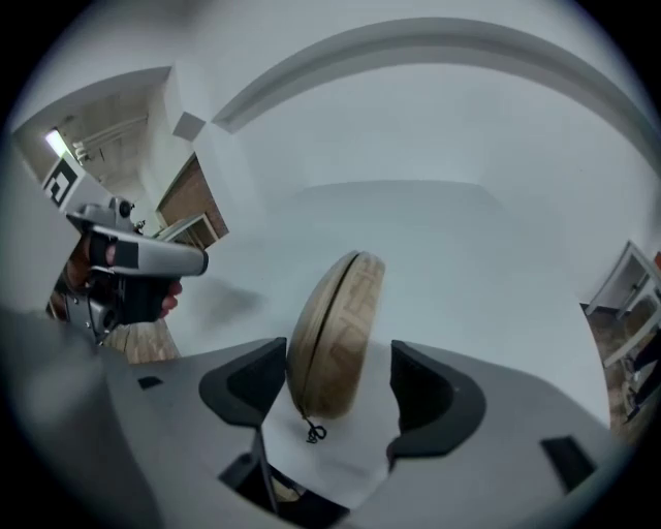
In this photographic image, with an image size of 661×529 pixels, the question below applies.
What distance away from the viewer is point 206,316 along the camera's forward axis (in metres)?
0.278

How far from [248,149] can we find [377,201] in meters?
1.259

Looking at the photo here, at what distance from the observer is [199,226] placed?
104.58 inches

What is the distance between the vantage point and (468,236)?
30.6 centimetres

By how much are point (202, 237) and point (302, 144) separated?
340.8cm

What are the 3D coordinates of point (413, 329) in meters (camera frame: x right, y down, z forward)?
(0.110, 0.087, 0.190)

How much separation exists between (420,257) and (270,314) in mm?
307

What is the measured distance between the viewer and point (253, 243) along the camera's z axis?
490mm

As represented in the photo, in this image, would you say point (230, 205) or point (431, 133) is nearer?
point (431, 133)

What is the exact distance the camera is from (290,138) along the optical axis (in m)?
0.875

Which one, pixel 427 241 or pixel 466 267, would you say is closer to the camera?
pixel 466 267

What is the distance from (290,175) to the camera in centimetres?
106.3

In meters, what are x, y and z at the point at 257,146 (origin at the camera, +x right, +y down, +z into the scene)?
(-0.600, -0.952, 1.005)

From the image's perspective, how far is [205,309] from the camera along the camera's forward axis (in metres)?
0.296

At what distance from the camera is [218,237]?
249.7 cm

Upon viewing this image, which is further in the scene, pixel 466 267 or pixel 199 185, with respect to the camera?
pixel 199 185

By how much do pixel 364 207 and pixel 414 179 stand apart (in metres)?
0.452
